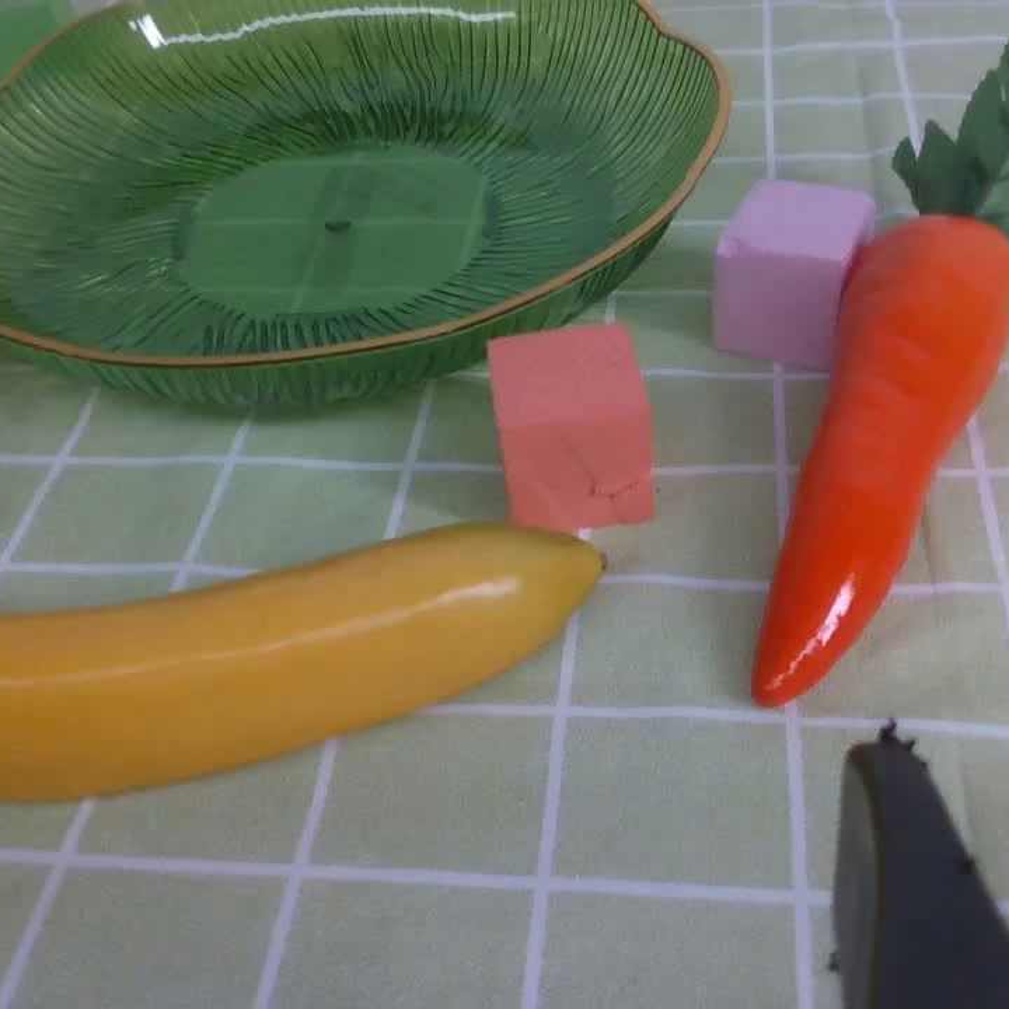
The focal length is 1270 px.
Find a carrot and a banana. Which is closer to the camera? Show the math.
Carrot: at (931, 296), depth ≈ 30.9 cm
Banana: at (52, 705), depth ≈ 24.7 cm
Depths: 24.7 < 30.9
Closer to the camera: banana
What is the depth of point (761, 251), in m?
0.334
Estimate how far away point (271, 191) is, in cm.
44.4
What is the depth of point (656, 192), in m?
0.396
